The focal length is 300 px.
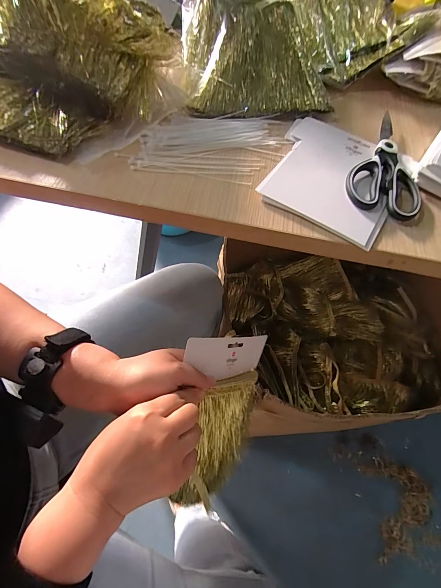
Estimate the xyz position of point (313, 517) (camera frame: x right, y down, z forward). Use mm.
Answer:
(253, 610, 780)

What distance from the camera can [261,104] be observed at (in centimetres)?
41.7

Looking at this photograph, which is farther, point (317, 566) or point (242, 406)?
point (317, 566)

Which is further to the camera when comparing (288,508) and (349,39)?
(288,508)

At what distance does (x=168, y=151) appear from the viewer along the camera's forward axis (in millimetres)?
375

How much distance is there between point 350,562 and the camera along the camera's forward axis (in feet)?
2.393

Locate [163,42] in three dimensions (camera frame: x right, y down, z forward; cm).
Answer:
(-7.1, -31.3, 38.9)

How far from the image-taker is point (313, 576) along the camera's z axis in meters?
0.716

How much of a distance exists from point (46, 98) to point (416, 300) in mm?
826

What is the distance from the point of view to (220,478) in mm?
378

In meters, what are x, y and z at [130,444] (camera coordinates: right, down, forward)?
(-0.074, 0.124, 0.238)

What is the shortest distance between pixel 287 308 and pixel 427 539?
72.1 centimetres

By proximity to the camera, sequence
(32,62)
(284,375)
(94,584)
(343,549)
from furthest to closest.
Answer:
(343,549)
(284,375)
(32,62)
(94,584)

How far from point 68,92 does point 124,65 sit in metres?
0.072

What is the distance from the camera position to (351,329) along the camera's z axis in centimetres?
69.8

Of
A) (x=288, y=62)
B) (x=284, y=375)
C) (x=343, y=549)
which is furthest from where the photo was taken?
(x=343, y=549)

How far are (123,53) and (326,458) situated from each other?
3.334ft

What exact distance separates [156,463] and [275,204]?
0.285 m

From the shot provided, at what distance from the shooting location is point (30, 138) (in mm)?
343

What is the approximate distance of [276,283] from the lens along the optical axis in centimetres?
77.8

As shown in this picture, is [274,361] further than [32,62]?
Yes

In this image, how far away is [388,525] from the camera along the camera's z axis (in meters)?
0.776

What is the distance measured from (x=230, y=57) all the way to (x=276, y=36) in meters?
0.078
